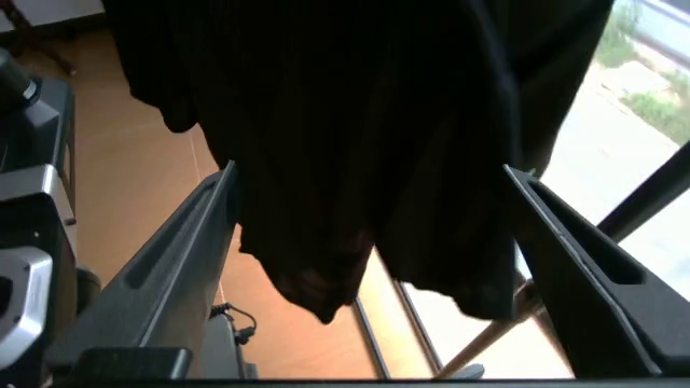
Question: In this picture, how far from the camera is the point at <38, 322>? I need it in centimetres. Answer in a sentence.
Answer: Seen from the camera, the point at <38, 322> lies at a depth of 37.7 cm.

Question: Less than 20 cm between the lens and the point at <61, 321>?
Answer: No

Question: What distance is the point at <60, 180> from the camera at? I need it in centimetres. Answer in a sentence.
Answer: Relative to the camera, the point at <60, 180> sits at a depth of 49.0 cm.

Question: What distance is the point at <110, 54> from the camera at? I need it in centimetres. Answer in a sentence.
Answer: The estimated depth of the point at <110, 54> from the camera is 217.8 cm.

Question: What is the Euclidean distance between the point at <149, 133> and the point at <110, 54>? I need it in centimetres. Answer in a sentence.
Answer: The distance separating the point at <149, 133> and the point at <110, 54> is roughly 87.1 cm.

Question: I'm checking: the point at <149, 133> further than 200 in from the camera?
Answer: No

